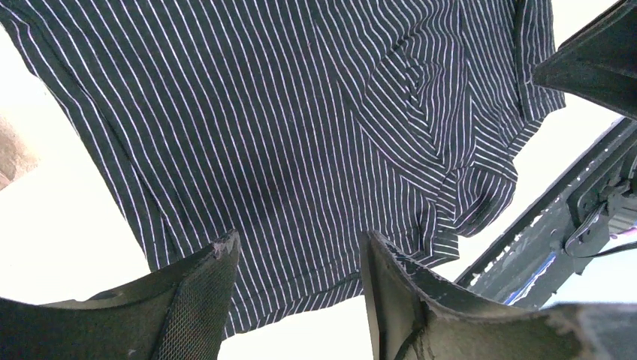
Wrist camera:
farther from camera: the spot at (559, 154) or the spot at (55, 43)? The spot at (559, 154).
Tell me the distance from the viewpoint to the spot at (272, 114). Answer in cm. 17.3 cm.
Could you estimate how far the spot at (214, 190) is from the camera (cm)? 17.1 cm.
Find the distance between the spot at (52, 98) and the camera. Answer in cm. 13.2 cm.
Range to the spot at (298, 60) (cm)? 17.1 cm.
